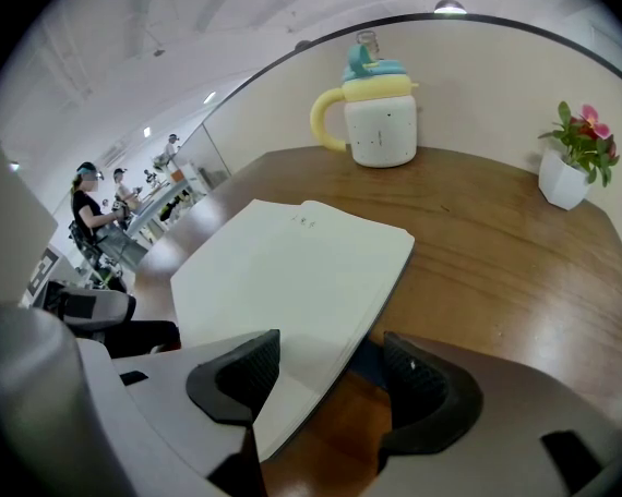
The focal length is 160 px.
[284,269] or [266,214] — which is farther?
[266,214]

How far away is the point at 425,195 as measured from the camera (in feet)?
0.570

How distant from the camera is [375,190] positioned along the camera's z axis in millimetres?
209

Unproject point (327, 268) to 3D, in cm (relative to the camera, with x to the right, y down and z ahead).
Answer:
(1.4, 1.7, 13.5)

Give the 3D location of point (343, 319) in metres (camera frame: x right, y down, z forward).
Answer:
(0.021, 0.048, 0.104)

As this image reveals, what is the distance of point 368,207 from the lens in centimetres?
19.0

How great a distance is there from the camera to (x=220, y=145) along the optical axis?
2.527 ft

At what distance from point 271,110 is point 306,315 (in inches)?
23.46

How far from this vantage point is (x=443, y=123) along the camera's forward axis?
0.684ft

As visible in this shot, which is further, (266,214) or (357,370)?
(266,214)

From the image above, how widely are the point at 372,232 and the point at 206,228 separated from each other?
313 millimetres

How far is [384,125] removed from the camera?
19.0 cm

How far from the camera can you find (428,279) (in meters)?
0.111

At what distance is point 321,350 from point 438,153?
36.9 cm

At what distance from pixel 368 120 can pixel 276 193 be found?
0.194 metres

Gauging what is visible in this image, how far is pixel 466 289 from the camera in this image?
9.3 centimetres

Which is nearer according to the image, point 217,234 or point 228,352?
point 228,352

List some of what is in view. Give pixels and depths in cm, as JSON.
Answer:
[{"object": "notebook", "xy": [296, 269], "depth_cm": 14.7}]
